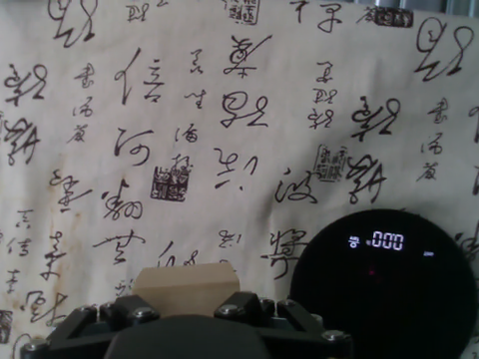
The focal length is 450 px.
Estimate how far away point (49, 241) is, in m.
0.402
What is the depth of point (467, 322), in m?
0.359
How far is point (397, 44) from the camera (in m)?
0.367
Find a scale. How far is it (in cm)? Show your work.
Position in the image: (381, 284)
Endpoints: (291, 284), (475, 284)
Size in the image = 475 − 291 = 184 px
Physical size ≈ 14.3 cm
Distance = focal length × physical size ÷ size in the image = 450 × 14.3 ÷ 184 = 35.0 cm
